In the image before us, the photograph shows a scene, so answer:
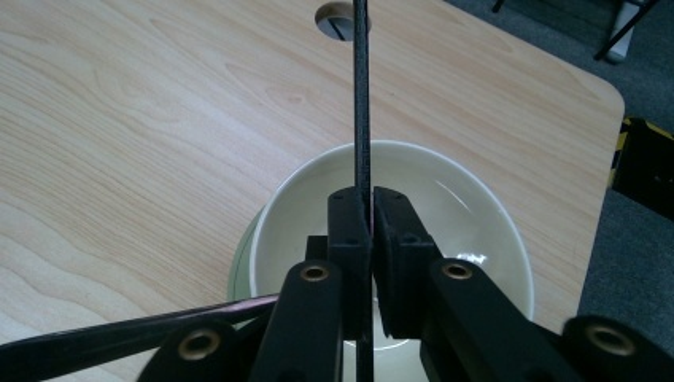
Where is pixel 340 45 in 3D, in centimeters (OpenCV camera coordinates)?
(0.4, -12.1, 28.9)

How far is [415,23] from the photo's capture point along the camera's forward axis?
12.23 inches

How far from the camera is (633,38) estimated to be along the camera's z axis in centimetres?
134.5

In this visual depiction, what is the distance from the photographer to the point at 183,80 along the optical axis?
0.255 m

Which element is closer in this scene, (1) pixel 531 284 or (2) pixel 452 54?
(1) pixel 531 284

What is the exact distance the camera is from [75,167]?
0.716 ft

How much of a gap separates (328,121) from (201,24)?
5.36 inches

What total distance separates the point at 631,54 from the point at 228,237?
170.2 centimetres

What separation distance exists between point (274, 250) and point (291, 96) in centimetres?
14.6

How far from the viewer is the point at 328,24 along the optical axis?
0.989ft

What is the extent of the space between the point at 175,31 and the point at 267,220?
0.213 metres

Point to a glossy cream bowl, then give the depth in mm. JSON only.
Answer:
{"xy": [477, 215], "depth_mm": 172}

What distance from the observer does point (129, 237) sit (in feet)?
0.671

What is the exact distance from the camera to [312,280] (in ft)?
0.219

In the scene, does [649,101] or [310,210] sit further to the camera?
[649,101]

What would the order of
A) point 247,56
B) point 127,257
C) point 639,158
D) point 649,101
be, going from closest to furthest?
point 127,257 → point 247,56 → point 639,158 → point 649,101

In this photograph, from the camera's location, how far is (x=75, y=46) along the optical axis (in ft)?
0.840

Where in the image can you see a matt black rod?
[361,96]

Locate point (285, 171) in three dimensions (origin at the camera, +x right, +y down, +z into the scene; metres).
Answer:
(-0.035, -0.013, 0.235)
